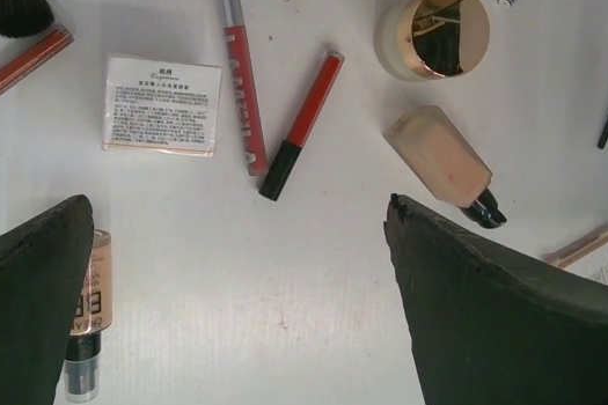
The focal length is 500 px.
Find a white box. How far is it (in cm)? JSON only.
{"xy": [160, 93], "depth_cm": 25.1}
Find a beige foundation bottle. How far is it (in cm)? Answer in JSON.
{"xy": [437, 153], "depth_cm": 32.1}
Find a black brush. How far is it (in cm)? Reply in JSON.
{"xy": [17, 12], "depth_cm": 26.8}
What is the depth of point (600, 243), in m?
0.386
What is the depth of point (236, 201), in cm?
32.2
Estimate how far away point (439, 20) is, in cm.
29.8
